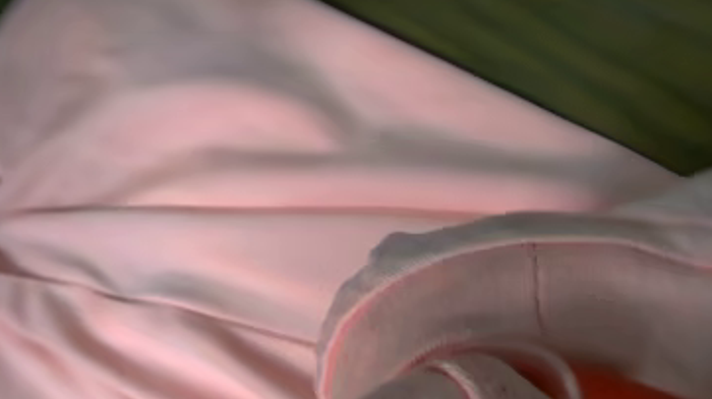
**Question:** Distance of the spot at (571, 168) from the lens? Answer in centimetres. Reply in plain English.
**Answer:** I'd estimate 17.9 centimeters.

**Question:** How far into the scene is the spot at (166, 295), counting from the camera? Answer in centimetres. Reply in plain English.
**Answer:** It's 20.2 centimeters away.

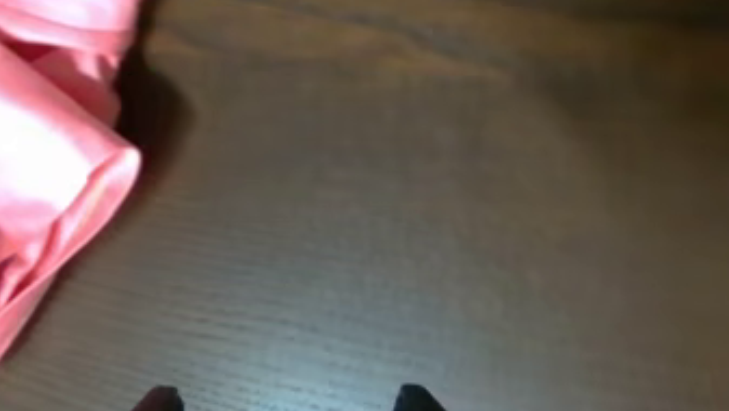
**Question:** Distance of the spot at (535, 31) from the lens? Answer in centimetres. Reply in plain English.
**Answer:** I'd estimate 22.0 centimeters.

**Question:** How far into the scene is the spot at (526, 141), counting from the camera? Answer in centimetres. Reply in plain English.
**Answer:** It's 22.1 centimeters away.

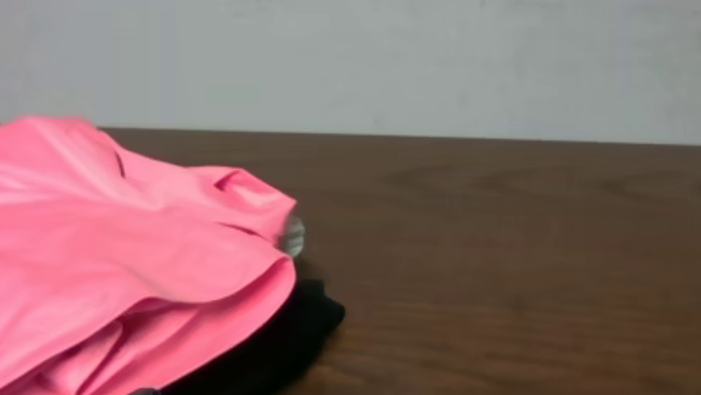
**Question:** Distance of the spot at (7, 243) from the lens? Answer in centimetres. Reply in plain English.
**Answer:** I'd estimate 25.7 centimeters.

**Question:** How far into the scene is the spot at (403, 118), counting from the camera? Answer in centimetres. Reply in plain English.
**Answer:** It's 61.2 centimeters away.

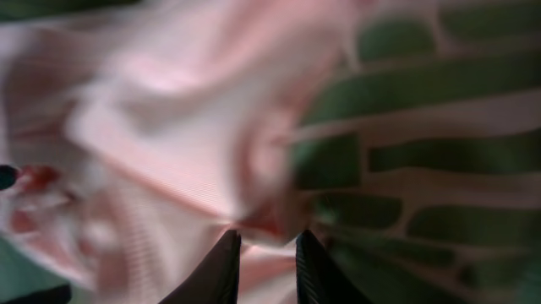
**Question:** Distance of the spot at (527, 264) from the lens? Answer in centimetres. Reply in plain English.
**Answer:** I'd estimate 8.4 centimeters.

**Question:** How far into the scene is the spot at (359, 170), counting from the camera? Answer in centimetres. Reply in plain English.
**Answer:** It's 10.3 centimeters away.

